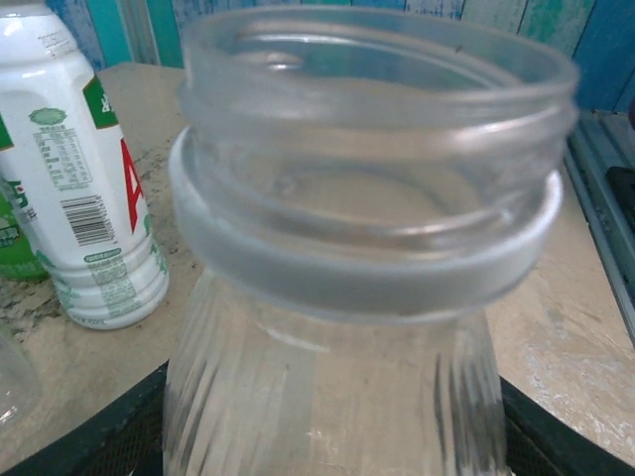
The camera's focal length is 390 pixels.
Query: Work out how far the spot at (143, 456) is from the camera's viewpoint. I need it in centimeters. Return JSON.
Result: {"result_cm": 7}
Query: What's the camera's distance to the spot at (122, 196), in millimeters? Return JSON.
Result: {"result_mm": 207}
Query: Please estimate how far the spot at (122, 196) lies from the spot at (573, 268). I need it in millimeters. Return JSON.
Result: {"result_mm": 327}
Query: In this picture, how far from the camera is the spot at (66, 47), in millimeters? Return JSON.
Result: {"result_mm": 165}
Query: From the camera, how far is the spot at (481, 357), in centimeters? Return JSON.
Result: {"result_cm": 24}
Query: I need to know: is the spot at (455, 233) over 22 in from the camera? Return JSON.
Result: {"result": false}
